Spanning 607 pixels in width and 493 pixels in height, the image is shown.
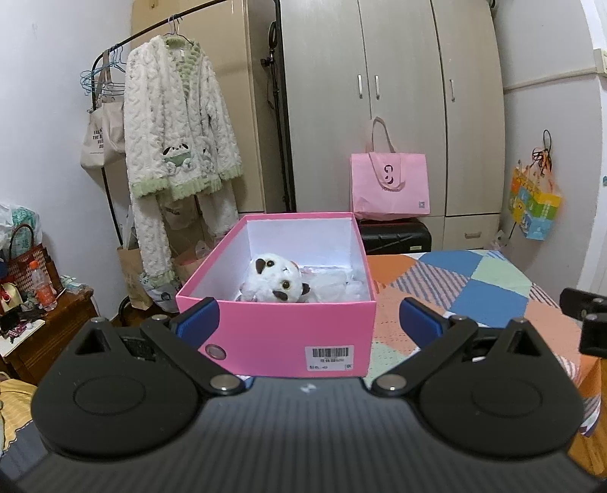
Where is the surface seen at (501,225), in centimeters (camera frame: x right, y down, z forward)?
(102.4, -4.2, 122.9)

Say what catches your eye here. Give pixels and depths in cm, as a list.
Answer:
- pink box [288, 334]: 26.7 cm
- white plush [275, 284]: 32.1 cm

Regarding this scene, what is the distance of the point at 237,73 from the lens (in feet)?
3.788

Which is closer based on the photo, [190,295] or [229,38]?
[190,295]

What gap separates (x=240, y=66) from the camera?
1.142 metres

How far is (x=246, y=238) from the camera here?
53.4 cm

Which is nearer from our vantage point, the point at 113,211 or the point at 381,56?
the point at 381,56

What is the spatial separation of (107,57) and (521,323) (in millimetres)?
1596

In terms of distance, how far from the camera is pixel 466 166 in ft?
3.753

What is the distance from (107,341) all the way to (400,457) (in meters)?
0.085

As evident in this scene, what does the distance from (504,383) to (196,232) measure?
1520mm

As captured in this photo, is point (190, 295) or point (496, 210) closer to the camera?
point (190, 295)

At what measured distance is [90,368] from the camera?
52 mm

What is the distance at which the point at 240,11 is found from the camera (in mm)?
1035

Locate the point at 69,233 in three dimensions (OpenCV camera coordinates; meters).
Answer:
(-1.124, -0.002, 0.994)

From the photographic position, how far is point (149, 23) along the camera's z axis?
110.9 centimetres

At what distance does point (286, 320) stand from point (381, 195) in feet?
2.982

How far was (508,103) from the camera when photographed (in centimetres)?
102.3
